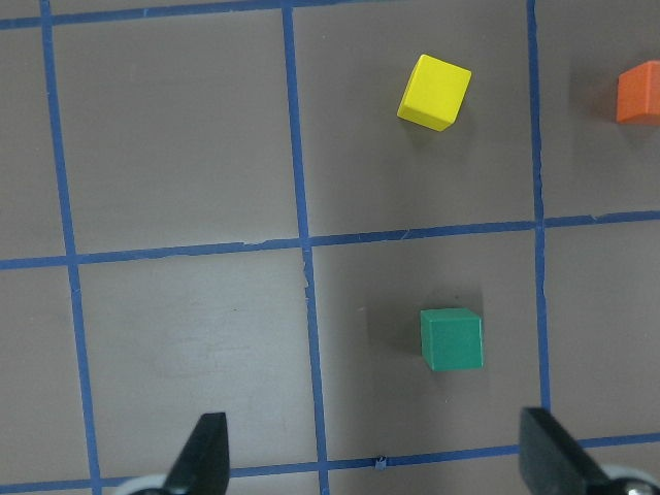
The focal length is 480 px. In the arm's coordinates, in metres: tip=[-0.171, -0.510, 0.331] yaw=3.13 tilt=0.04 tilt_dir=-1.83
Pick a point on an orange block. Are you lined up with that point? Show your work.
Orange block: at (641, 93)
Where the gripper would land: (341, 284)
Error right in the image: about 0.281 m
Error up in the image: about 0.183 m
Image right, in the arm's axes = (cos(yaw), sin(yaw)) = (cos(3.13), sin(3.13)) = (-1.000, 0.012)
Image up, in the arm's axes = (-sin(yaw), cos(yaw)) = (-0.012, -1.000)
Move = error right * image right + error up * image up = 0.281 * (-1.000, 0.012) + 0.183 * (-0.012, -1.000) = (-0.283, -0.180) m
Target = tip + move = (-0.171, -0.510) + (-0.283, -0.180) = (-0.454, -0.690) m
Length of the move = sqrt((-0.283)^2 + (-0.180)^2) = 0.335 m
Lined up (within 0.02 m)? 0.335 >= 0.02, so no
